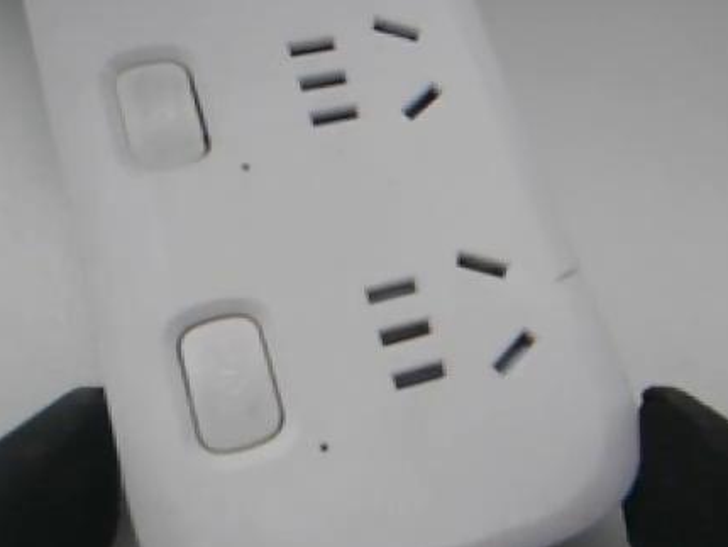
Which way and how far, horizontally and vertically, to line the fingers up with the switch at 226,356?
Options: 0.019 meters to the left, then 0.026 meters up | 0.019 meters to the left, then 0.026 meters down
0.019 meters to the left, then 0.026 meters up
Give me the in-plane correction for aiming the gripper at the power strip at 371,403.
Options: 0.002 meters to the left, then 0.021 meters down | 0.002 meters to the left, then 0.021 meters up
0.002 meters to the left, then 0.021 meters up
